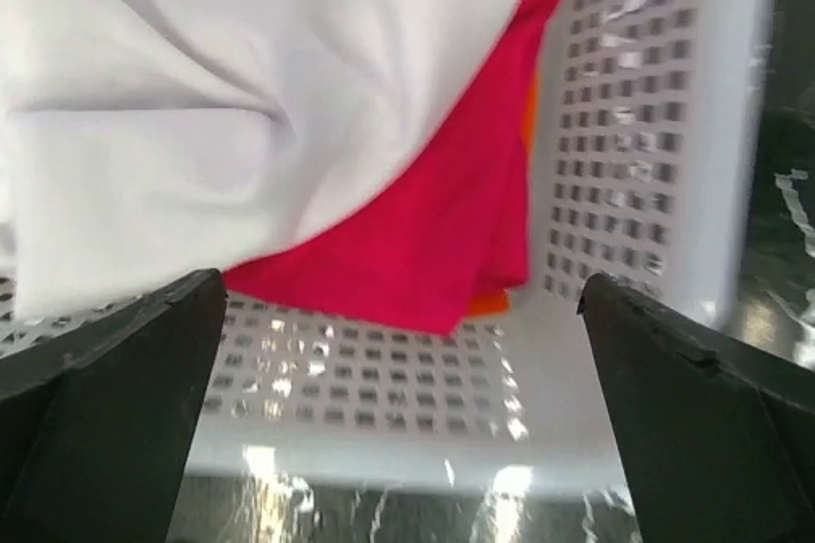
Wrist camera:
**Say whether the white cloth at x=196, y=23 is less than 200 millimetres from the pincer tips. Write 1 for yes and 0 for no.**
1

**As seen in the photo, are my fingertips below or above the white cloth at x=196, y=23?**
below

